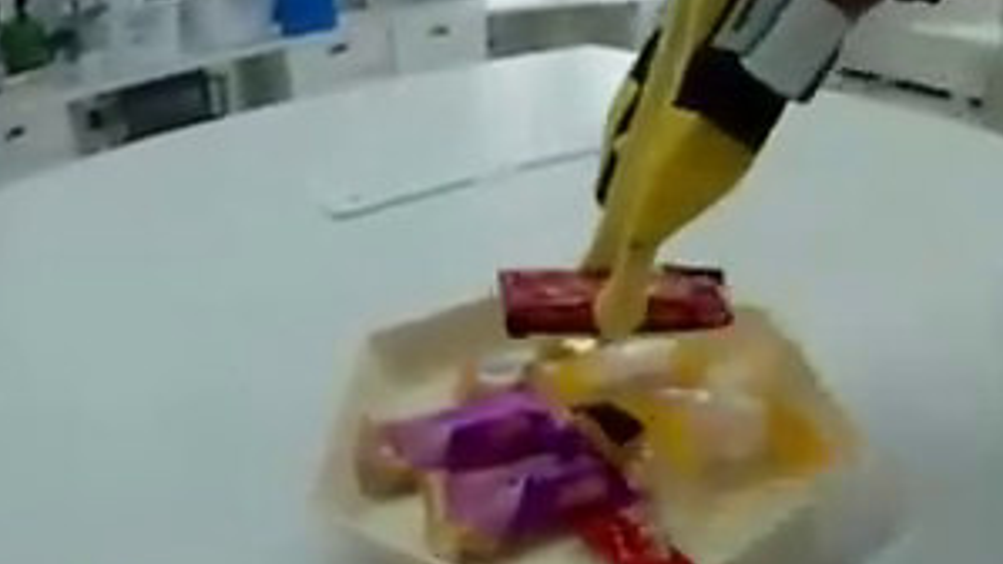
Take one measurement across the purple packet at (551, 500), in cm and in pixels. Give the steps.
True size ≈ 7.4 cm
Opposite edges: (429, 525), (630, 485)
Size in pixels = √((630 − 429)² + (525 − 485)²) = 205 px
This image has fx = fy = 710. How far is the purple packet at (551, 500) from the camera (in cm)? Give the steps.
Depth = focal length × true size / size in pixels = 710 × 7.4 / 205 = 25.6 cm
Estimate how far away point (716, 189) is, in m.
0.220
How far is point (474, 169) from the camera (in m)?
0.662
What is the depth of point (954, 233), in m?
0.496
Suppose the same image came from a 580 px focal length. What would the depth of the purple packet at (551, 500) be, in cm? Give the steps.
Depth = focal length × true size / size in pixels = 580 × 7.4 / 205 = 20.9 cm
